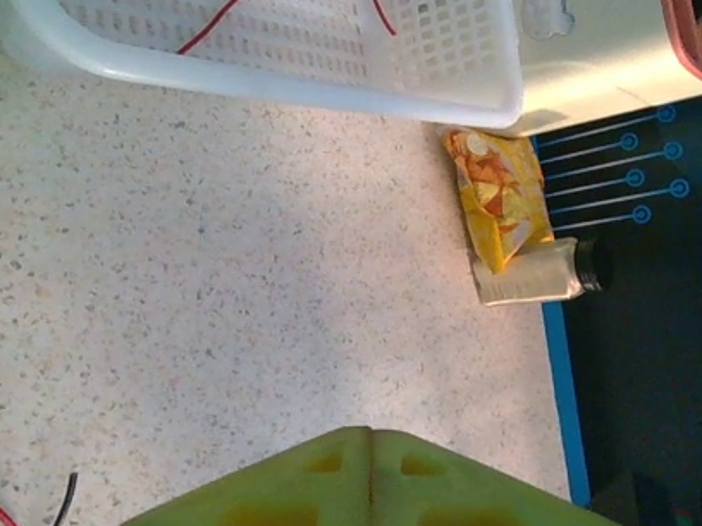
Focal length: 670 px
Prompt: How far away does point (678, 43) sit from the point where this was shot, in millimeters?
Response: 422 millimeters

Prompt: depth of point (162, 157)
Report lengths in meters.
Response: 0.36 meters

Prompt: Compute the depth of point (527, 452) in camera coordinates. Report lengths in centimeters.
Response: 60 centimeters

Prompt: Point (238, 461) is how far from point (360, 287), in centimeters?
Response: 15 centimeters

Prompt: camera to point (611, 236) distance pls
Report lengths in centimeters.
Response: 67 centimeters

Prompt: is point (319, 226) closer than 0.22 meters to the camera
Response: no

